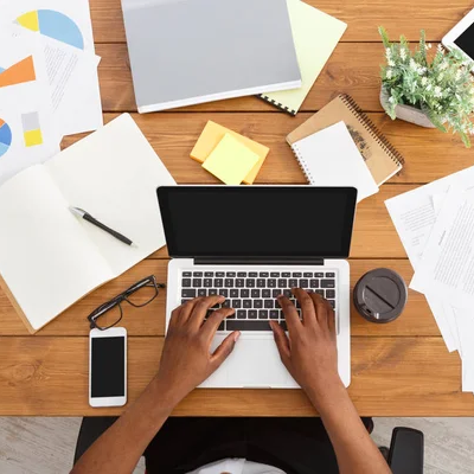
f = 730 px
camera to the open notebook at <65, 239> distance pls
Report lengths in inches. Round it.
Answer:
about 50in
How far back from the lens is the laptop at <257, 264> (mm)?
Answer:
about 1255mm
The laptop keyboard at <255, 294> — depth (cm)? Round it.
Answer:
about 125cm
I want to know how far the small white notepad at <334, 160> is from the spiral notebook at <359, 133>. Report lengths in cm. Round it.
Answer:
about 7cm
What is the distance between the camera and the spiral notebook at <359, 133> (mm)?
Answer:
about 1314mm
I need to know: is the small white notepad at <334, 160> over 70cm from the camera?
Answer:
yes
